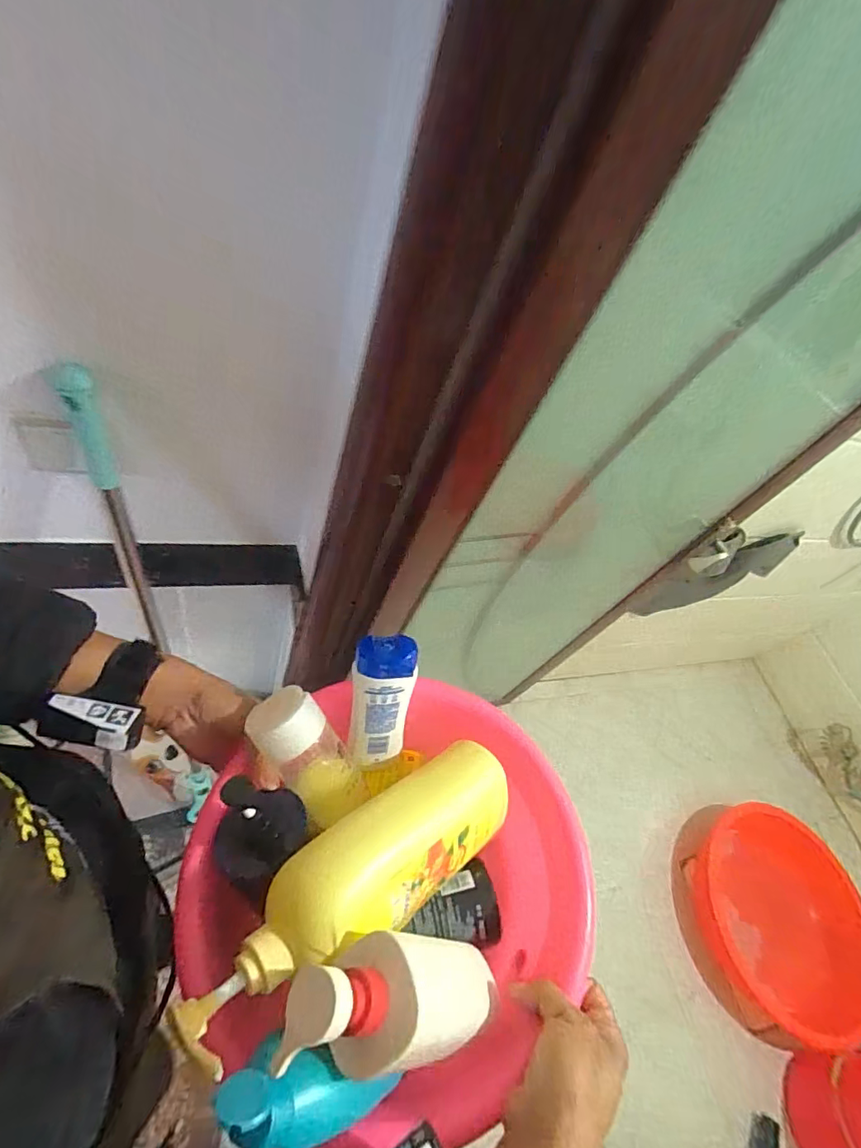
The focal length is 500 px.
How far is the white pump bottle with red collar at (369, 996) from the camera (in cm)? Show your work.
Opposite edges: (285, 1005), (493, 1005)
Actual size ≈ 13.5 cm
Size in the image = 493 - 285 = 208 px
Distance = focal length * actual size / size in the image = 500 * 13.5 / 208 = 32.5 cm
